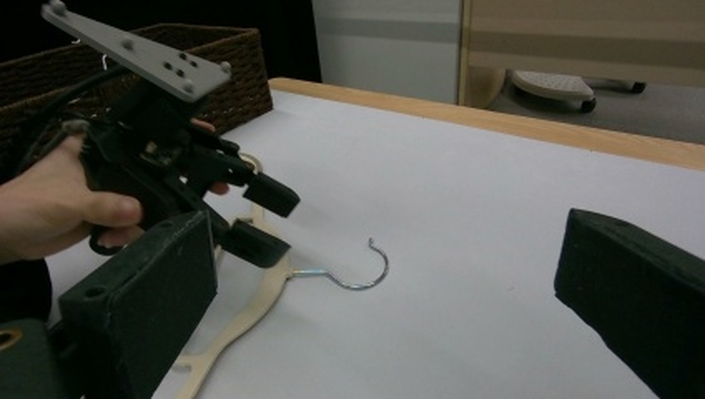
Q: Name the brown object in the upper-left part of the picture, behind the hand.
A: A woven basket
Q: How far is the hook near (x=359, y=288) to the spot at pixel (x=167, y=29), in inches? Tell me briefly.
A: 23.9 inches
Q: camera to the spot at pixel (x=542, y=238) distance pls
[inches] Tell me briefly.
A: The spot at pixel (x=542, y=238) sits about 11.5 inches away.
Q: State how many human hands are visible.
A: One human hand is visible.
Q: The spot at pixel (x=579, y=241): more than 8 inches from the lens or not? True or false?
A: False.
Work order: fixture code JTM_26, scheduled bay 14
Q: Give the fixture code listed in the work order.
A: The fixture code is JTM_26.
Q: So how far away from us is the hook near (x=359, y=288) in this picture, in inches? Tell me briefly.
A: It's about 10.9 inches away.
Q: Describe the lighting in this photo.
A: The lighting is rather dim and soft, with dark areas at the upper left.
